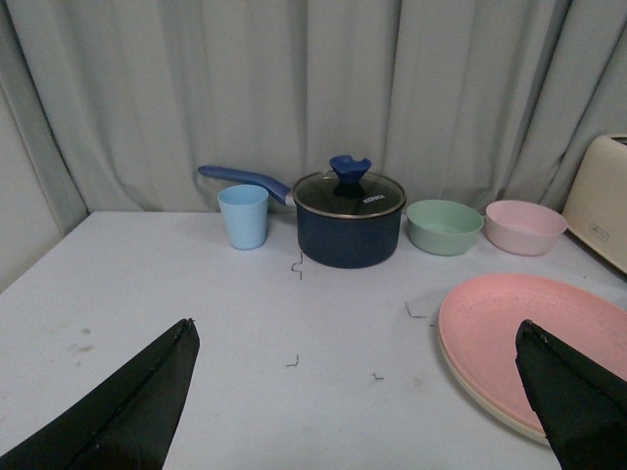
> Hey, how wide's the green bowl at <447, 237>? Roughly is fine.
It measures about 111 millimeters.
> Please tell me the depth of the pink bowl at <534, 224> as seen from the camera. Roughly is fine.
The depth is 649 millimeters.
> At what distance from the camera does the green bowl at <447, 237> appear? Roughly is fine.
Roughly 582 millimeters.
